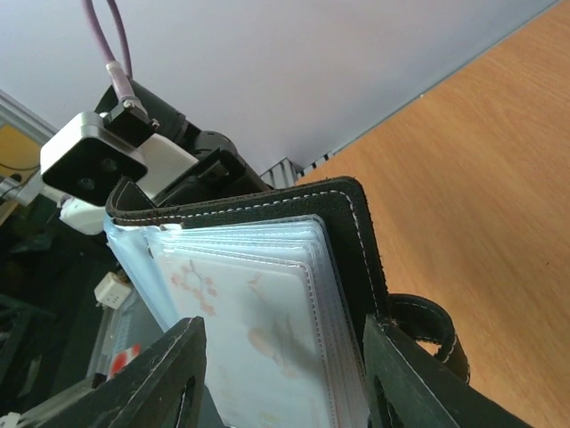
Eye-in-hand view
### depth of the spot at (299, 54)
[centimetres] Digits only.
60.9

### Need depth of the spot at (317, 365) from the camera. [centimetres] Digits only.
9.8

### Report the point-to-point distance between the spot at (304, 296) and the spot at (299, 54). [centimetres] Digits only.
59.7

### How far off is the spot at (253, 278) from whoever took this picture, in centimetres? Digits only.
9.6

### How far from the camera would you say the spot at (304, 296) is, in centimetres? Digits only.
9.1

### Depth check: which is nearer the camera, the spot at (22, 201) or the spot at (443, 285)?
spot at (443, 285)

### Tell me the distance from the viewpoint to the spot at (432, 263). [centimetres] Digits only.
42.3

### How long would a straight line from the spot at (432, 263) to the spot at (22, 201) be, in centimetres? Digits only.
81.4

